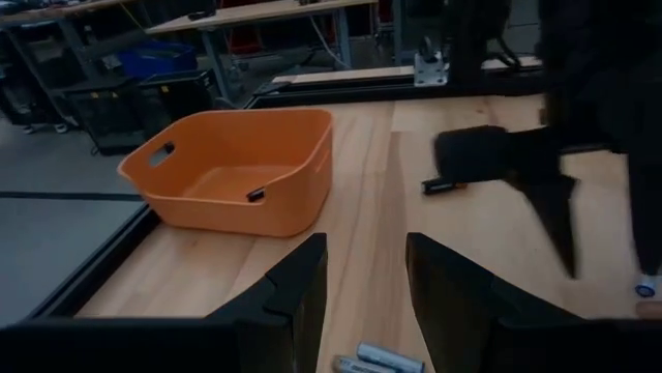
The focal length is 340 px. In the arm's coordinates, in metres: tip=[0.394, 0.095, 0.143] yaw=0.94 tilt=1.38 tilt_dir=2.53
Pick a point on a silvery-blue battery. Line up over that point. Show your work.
Silvery-blue battery: at (370, 353)
Where the gripper would land: below the picture
Gap right in the picture ≈ -0.003 m
Gap up in the picture ≈ 0.046 m
Picture right, in the arm's axes = (cos(yaw), sin(yaw)) = (cos(0.94), sin(0.94)) = (0.590, 0.808)
Picture up, in the arm's axes = (-sin(yaw), cos(yaw)) = (-0.808, 0.590)
Move = gap right × picture right + gap up × picture up = -0.003 × (0.590, 0.808) + 0.046 × (-0.808, 0.590) = (-0.039, 0.025) m
Goal = tip + move = (0.394, 0.095) + (-0.039, 0.025) = (0.355, 0.120) m
Length of the move = √((-0.039)² + 0.025²) = 0.046 m
Lined up already (within 0.02 m)? 0.046 ≥ 0.02, so no
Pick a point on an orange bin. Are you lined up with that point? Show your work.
Orange bin: at (242, 153)
Where the gripper would land: below the picture
Gap right in the picture ≈ -0.140 m
Gap up in the picture ≈ 0.311 m
Picture right, in the arm's axes = (cos(yaw), sin(yaw)) = (cos(0.94), sin(0.94)) = (0.590, 0.808)
Picture up, in the arm's axes = (-sin(yaw), cos(yaw)) = (-0.808, 0.590)
Move = gap right × picture right + gap up × picture up = -0.140 × (0.590, 0.808) + 0.311 × (-0.808, 0.590) = (-0.334, 0.070) m
Goal = tip + move = (0.394, 0.095) + (-0.334, 0.070) = (0.060, 0.165) m
Length of the move = √((-0.334)² + 0.070²) = 0.341 m
Lined up (within 0.02 m)? 0.341 ≥ 0.02, so no
